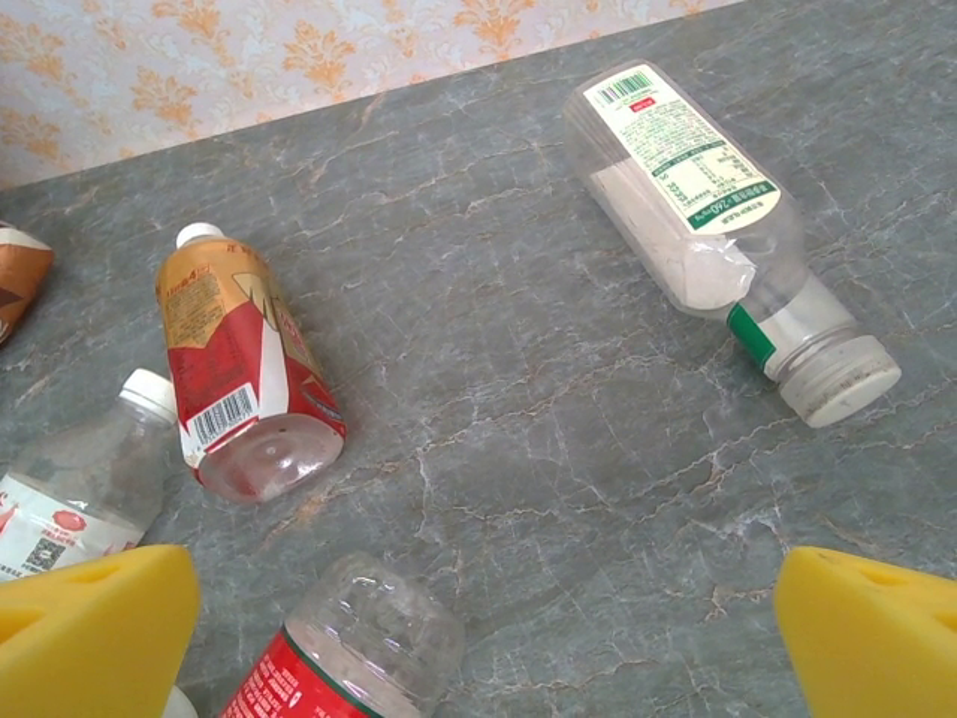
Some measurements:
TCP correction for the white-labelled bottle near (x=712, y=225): 0.096 m to the right, then 0.014 m up.
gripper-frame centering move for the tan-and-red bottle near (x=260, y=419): 0.098 m to the left, then 0.064 m down.
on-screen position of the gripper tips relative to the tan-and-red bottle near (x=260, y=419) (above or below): Below.
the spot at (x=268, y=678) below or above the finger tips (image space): Below.
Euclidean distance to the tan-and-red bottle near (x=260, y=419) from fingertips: 0.188 m.
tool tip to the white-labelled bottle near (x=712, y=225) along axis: 0.178 m.
